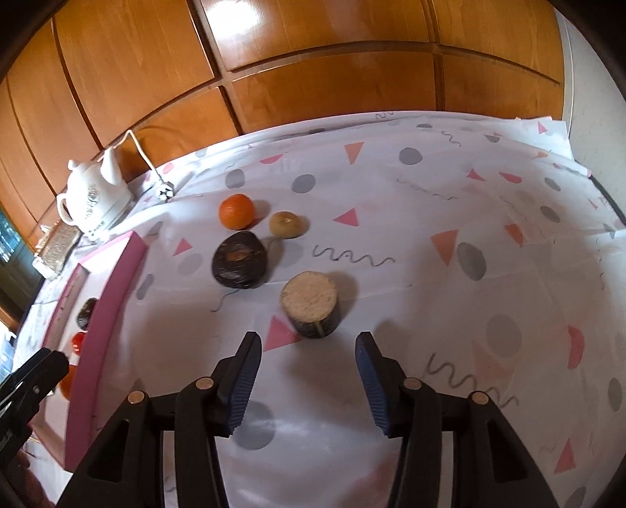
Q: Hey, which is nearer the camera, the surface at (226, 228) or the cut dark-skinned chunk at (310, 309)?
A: the cut dark-skinned chunk at (310, 309)
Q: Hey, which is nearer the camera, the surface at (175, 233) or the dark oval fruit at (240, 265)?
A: the dark oval fruit at (240, 265)
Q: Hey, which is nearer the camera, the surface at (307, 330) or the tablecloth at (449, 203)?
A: the surface at (307, 330)
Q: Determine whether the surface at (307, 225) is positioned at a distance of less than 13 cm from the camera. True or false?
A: false
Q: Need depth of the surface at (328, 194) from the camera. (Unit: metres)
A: 0.25 m
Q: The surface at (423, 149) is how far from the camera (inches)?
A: 10 in
